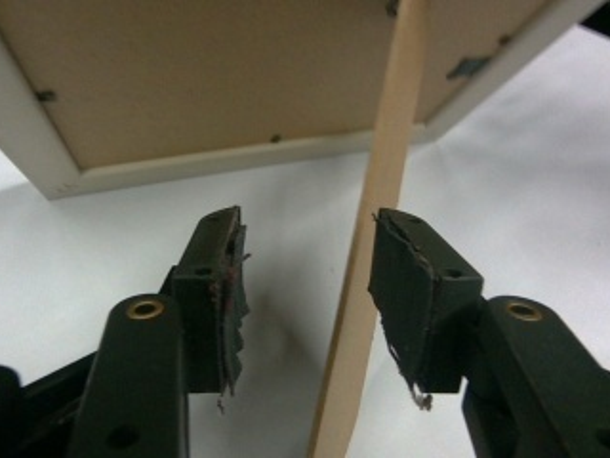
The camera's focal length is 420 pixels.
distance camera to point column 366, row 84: 211 mm
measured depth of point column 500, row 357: 66 mm
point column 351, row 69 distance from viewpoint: 194 mm
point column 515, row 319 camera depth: 70 mm
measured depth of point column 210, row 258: 81 mm
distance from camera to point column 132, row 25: 133 mm
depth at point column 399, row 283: 90 mm
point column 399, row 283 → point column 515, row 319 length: 25 mm
